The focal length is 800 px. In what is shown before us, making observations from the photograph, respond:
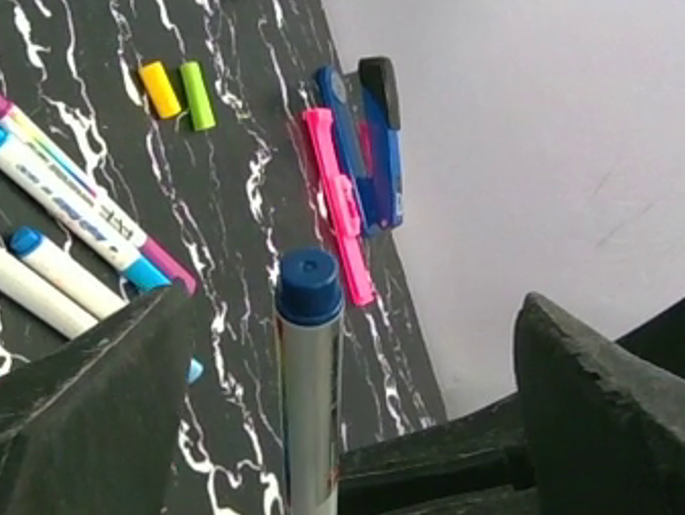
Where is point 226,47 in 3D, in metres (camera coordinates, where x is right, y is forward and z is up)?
(-0.079, 0.539, 0.143)

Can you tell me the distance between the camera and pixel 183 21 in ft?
1.622

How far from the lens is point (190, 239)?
1.459ft

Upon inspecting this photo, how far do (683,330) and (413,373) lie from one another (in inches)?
21.75

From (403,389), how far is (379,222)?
0.473ft

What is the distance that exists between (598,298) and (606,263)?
0.033 metres

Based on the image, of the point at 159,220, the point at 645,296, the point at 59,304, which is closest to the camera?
the point at 59,304

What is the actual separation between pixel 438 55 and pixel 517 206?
0.529 feet

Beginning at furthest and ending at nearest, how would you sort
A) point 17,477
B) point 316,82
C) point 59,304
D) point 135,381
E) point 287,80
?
1. point 316,82
2. point 287,80
3. point 59,304
4. point 135,381
5. point 17,477

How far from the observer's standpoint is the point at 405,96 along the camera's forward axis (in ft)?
2.510

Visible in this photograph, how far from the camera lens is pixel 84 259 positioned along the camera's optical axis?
0.363 m

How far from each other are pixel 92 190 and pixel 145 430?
10.25 inches

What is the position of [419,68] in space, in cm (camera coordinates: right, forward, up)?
(7.4, 75.6, 18.2)

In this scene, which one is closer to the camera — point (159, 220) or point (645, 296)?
point (159, 220)

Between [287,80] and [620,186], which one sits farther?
[620,186]

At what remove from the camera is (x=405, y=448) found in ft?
0.572

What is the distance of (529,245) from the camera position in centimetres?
75.0

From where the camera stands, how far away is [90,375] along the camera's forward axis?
0.333 feet

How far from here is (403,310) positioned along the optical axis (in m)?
0.739

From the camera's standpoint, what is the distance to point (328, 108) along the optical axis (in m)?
0.676

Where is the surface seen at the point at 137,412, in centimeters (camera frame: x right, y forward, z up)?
(-3.0, 11.9, -2.3)

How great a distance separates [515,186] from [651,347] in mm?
581
